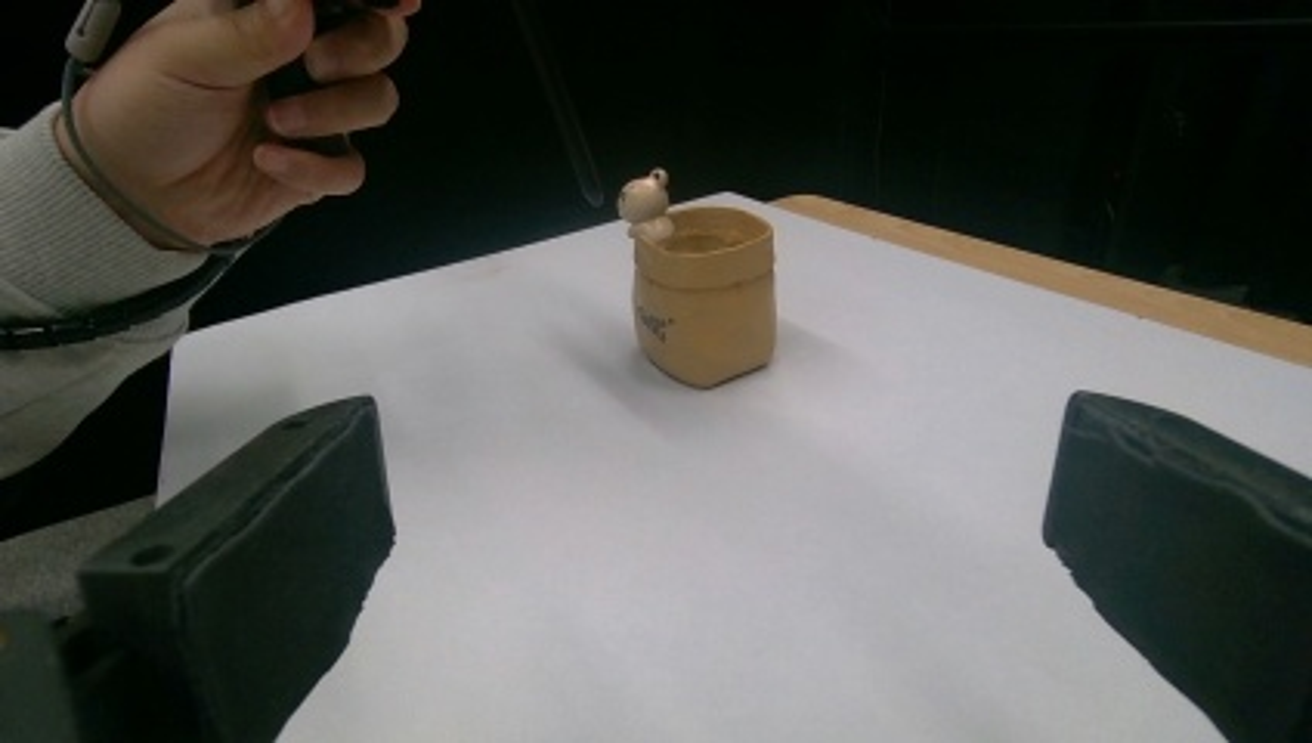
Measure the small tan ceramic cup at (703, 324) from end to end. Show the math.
Real size ≈ 10.3 cm
Endpoints: (703, 208), (703, 388)
Size in pixels = 388 - 208 = 180 px
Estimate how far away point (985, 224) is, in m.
1.44
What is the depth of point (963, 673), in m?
0.20
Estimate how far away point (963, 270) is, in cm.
46.6
